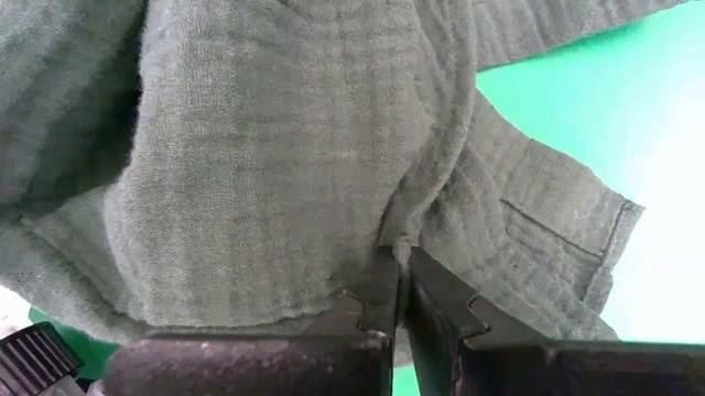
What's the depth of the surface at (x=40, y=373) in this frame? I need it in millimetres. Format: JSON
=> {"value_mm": 114}
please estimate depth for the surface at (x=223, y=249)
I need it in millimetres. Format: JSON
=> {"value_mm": 91}
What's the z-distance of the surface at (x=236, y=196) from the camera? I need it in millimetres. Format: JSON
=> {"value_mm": 91}
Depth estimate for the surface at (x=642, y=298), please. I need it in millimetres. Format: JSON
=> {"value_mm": 139}
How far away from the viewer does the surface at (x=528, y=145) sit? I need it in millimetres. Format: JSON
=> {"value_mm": 132}
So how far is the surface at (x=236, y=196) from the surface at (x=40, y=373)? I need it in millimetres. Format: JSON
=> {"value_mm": 94}
